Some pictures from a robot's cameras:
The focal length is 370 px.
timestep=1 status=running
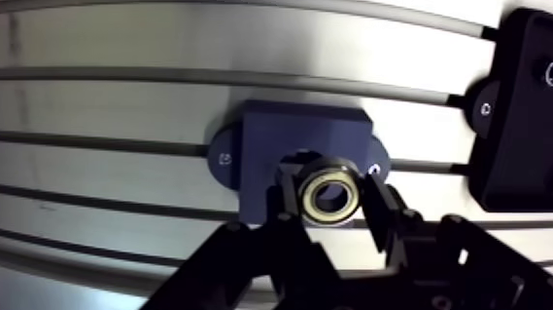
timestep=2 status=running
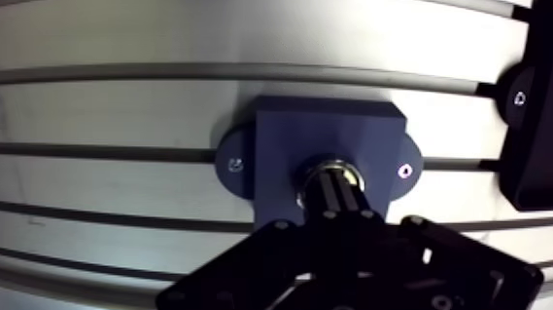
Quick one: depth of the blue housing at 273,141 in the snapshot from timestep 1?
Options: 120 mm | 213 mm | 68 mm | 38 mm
213 mm

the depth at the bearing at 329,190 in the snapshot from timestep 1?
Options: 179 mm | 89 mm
179 mm

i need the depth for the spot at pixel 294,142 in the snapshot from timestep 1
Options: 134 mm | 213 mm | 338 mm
213 mm

